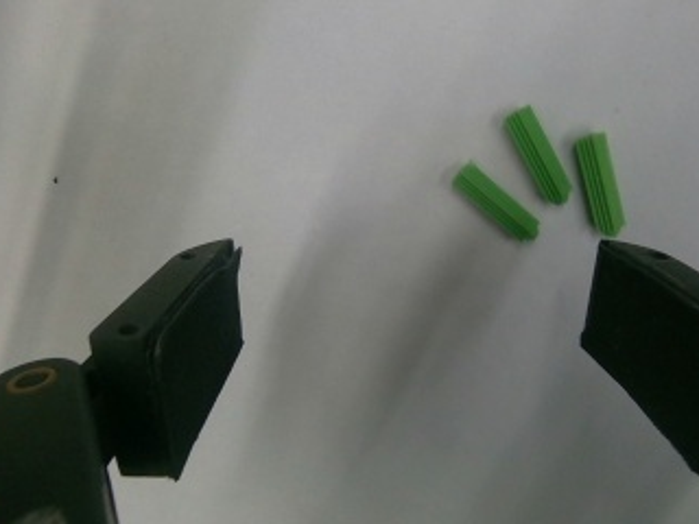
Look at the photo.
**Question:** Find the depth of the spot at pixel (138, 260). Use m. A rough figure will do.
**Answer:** 0.14 meters

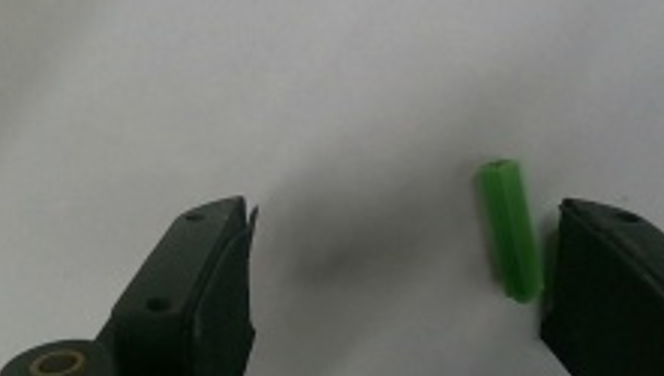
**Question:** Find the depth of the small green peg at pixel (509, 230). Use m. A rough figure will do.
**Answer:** 0.11 meters

